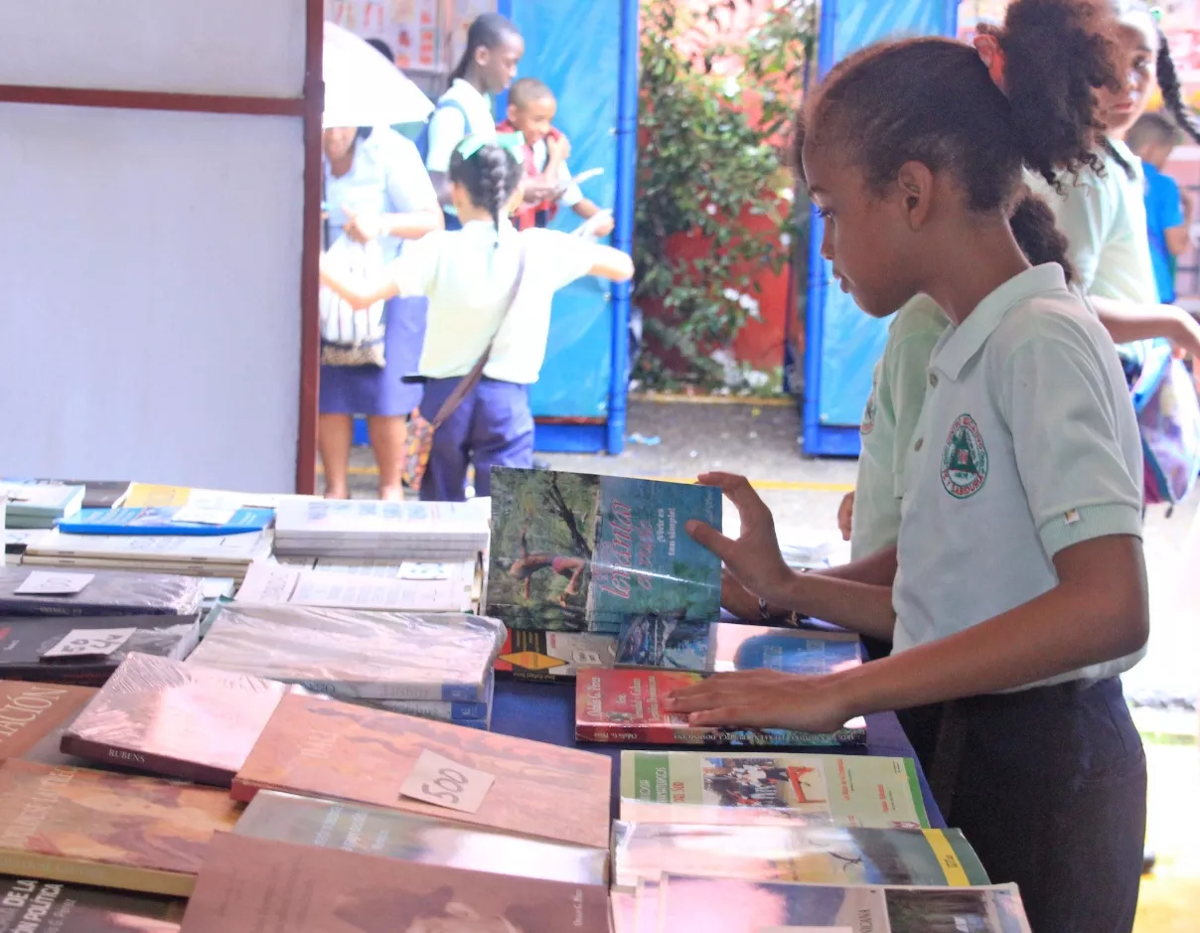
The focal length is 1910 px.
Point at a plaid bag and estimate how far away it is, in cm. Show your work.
Pixel: (450, 404)
Edges: (404, 484), (523, 248)
Size in the image = sqrt((523 - 404)^2 + (484 - 248)^2) = 264 px
Actual size ≈ 50.8 cm
Depth = focal length * actual size / size in the image = 1910 * 50.8 / 264 = 367.5 cm
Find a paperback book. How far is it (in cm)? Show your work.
Pixel: (397, 749)
Edges: (260, 742), (606, 800)
Size in the image = sqrt((606 - 260)^2 + (800 - 742)^2) = 351 px
Actual size ≈ 23.2 cm
Depth = focal length * actual size / size in the image = 1910 * 23.2 / 351 = 126.2 cm
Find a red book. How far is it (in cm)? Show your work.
Pixel: (657, 725)
Edges: (575, 699), (863, 742)
Size in the image = sqrt((863 - 575)^2 + (742 - 699)^2) = 291 px
Actual size ≈ 21.6 cm
Depth = focal length * actual size / size in the image = 1910 * 21.6 / 291 = 141.8 cm
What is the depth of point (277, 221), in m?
2.42
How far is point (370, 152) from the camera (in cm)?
385.0
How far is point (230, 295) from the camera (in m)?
2.44
